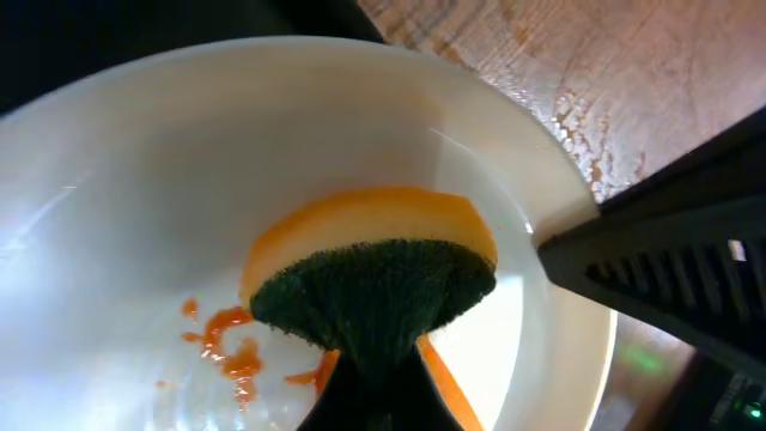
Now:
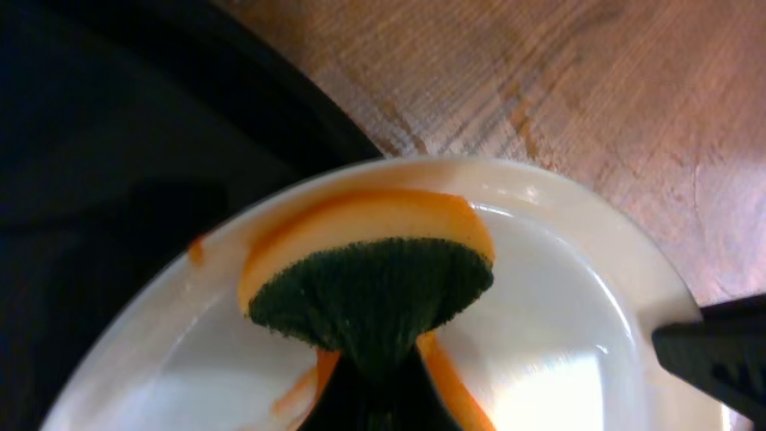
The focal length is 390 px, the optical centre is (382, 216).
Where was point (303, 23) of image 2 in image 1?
out of view
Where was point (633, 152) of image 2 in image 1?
[620, 22]
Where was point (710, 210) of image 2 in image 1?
[706, 87]
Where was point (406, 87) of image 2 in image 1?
out of view
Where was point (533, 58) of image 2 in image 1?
out of view
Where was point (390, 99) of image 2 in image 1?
out of view
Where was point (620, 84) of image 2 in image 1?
out of view
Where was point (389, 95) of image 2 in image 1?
out of view
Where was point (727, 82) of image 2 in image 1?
out of view
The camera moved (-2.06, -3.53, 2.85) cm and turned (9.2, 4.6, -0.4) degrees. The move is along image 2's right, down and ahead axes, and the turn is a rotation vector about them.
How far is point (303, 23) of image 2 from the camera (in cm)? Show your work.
In image 1: out of view, so can't triangulate
Depth by eye ≈ 12.1 cm
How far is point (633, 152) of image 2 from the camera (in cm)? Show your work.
In image 1: (620, 22)
Lens distortion: small
Corrected for the turn = (620, 22) rotated by (-9.2, -4.6, 0.4) degrees = (567, 103)
Disparity in x = 567 - 633 = -66 px
Pixels from centre = 567 - 382 = 185 px
Depth = (focal length × move right - pixels from centre × move ahead) / disparity = (390 × (-2.06) - 185 × 2.85) / (-66) = (-803.4 - 527.25) / (-66) = -1330.65 / (-66) = 20.2 cm
